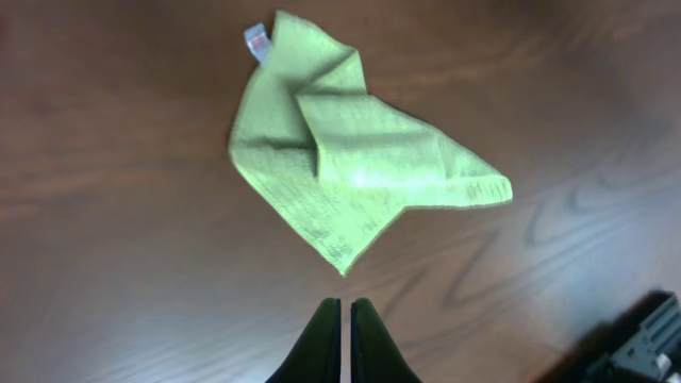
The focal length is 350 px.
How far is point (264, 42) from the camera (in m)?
0.32
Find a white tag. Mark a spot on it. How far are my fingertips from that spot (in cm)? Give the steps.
Where the fingertips would meet: pixel (339, 314), depth ≈ 9.5 cm
White tag: pixel (259, 43), depth ≈ 32.2 cm
Forward = object depth - fingertip depth = 32.2 - 9.5 = 22.7 cm
Right of the fingertips ≈ -7.7 cm
Down from the fingertips ≈ -17.3 cm
Distance = sqrt(forward^2 + right^2 + down^2) = sqrt(22.7^2 + (-7.7)^2 + (-17.3)^2) = 29.6 cm
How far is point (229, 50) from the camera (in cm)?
31.3
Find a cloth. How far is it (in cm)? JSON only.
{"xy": [313, 154], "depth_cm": 30.7}
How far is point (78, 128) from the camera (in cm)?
26.5
